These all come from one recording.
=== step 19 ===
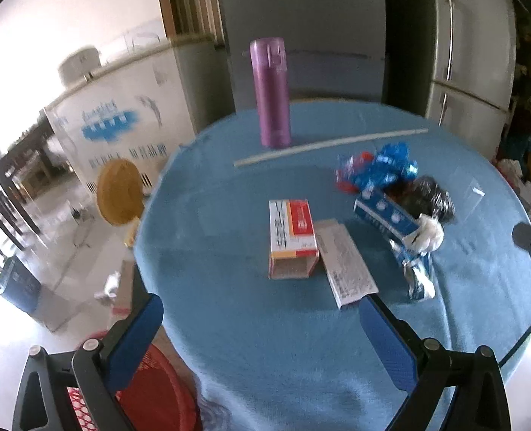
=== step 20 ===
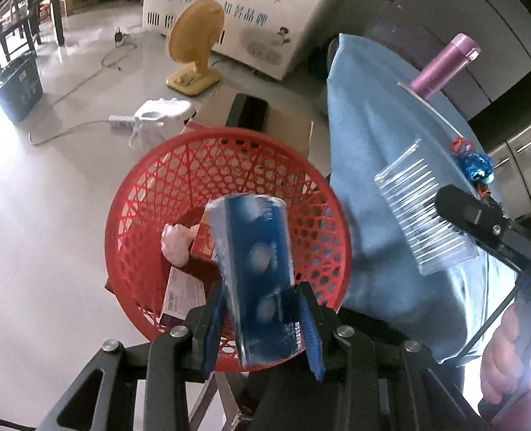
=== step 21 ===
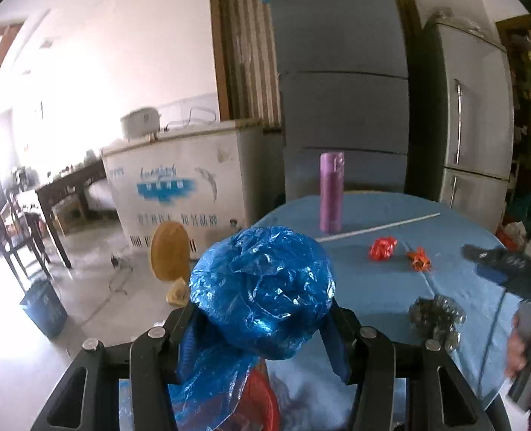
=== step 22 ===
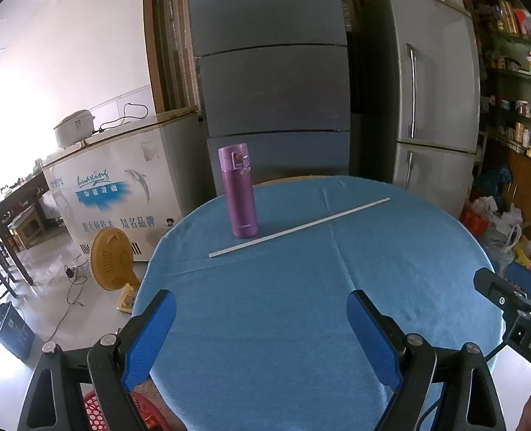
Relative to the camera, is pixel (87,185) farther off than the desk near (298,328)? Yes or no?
yes
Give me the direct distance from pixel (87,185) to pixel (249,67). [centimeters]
approximately 109 cm
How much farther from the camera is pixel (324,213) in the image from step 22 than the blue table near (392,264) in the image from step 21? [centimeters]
15 cm
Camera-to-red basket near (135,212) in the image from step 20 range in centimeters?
approximately 20 cm
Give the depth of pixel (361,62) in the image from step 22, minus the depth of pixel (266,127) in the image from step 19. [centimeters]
70 cm
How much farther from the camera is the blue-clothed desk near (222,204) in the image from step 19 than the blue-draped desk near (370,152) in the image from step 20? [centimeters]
12 cm
